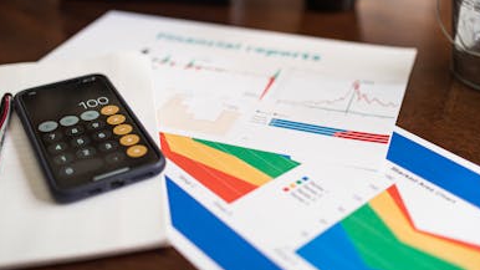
<question>What's the distance from my viewpoint to the point at (95, 164)?</question>
<answer>58.2 centimeters</answer>
<question>Need depth of the black smartphone from the camera.</question>
<answer>60.6 centimeters</answer>
<question>Camera-to-white paper document located at (263, 86) range?</question>
<answer>71.3 centimeters</answer>
